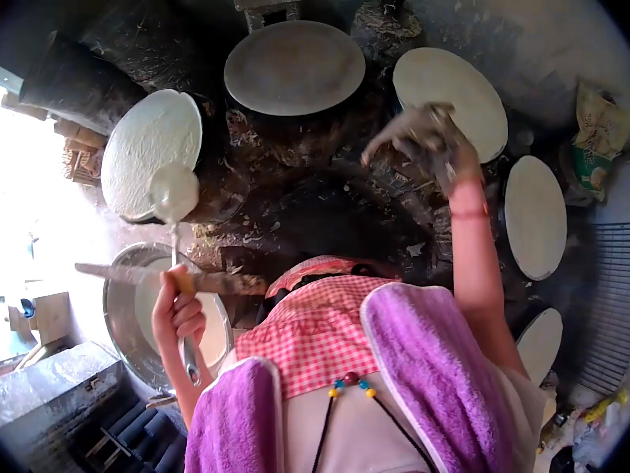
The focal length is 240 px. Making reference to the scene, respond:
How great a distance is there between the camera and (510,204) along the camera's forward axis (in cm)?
50.4

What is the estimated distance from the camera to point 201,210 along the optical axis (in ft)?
2.39

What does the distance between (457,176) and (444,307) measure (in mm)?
192

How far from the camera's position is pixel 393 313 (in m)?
0.24

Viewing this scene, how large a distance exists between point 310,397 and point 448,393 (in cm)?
12.4

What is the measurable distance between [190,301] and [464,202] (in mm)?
418

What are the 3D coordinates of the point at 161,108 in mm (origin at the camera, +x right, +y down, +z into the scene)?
(-426, -358, 506)

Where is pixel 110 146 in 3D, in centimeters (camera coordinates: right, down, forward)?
(-63.3, -28.0, 51.1)

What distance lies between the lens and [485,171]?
639mm

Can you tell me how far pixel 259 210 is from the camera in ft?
4.43

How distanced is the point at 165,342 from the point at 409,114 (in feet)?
1.75

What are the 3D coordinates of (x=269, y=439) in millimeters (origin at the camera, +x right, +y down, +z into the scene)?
(-37, 171, 148)

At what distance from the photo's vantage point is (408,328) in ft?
0.72

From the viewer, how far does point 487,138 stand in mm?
504

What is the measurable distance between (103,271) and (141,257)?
0.42m

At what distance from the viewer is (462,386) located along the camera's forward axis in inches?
5.50

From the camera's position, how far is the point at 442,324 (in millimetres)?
218
